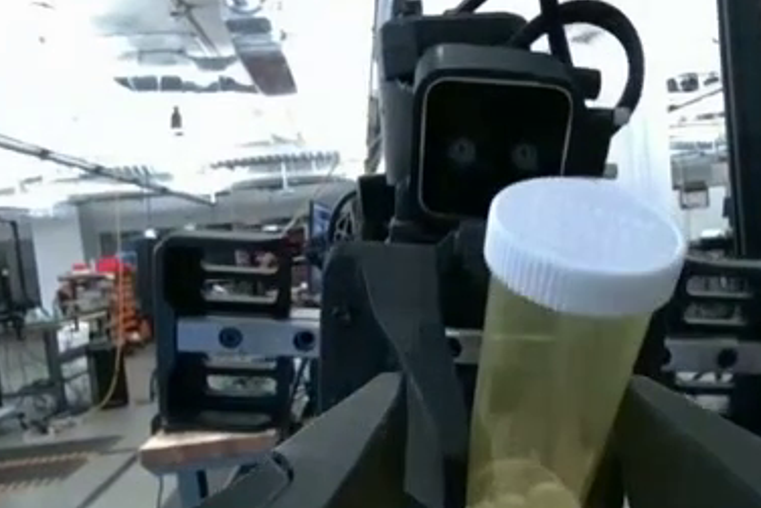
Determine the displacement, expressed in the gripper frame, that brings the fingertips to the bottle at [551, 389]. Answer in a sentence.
Travel 0.2 cm right, 1.1 cm up and 1.4 cm back.

